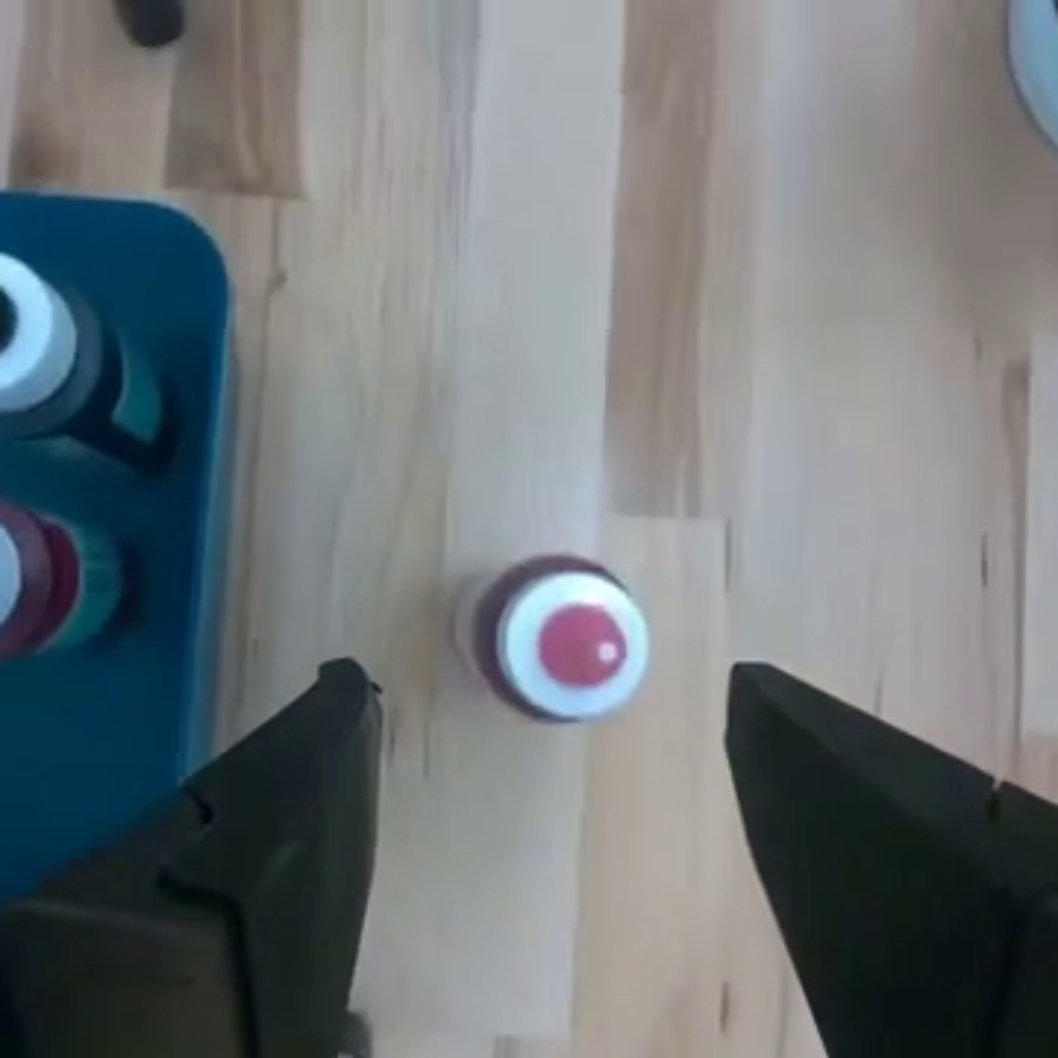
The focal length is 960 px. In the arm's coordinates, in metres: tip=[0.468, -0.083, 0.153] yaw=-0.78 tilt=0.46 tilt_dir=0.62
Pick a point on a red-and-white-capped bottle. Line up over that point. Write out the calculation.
Red-and-white-capped bottle: pixel (556, 639)
Going straight down, the gripper lands at: (488, 666)
Error right in the image ≈ 0.011 m
Error up in the image ≈ 0.006 m
Image right, in the arm's axes = (cos(yaw), sin(yaw)) = (cos(-0.78), sin(-0.78)) = (0.711, -0.703)
Image up, in the arm's axes = (-sin(yaw), cos(yaw)) = (0.703, 0.711)
Move = error right * image right + error up * image up = 0.011 * (0.711, -0.703) + 0.006 * (0.703, 0.711) = (0.012, -0.003) m
Target = tip + move = (0.468, -0.083) + (0.012, -0.003) = (0.480, -0.086) m
Distance to move = sqrt(0.012^2 + (-0.003)^2) = 0.012 m
Already lined up (within 0.02 m)? 0.012 < 0.02, so yes
